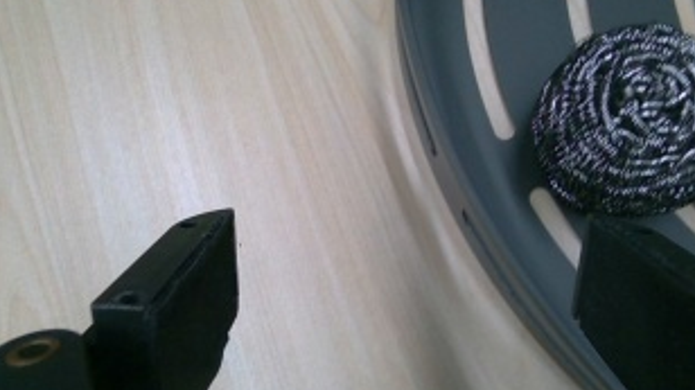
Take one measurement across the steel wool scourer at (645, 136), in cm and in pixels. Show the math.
Actual size ≈ 5.9 cm
Opposite edges: (618, 27), (664, 213)
Apparent size = √((664 - 618)² + (213 - 27)²) = 192 px
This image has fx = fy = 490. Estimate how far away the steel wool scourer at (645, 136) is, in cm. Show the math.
Distance = focal length × actual size / apparent size = 490 × 5.9 / 192 = 15.1 cm
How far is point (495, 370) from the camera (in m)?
0.168
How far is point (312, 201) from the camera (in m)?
0.185
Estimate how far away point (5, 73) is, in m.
0.206
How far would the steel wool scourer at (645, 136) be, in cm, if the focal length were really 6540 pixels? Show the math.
Distance = focal length × actual size / apparent size = 6540 × 5.9 / 192 = 201.0 cm
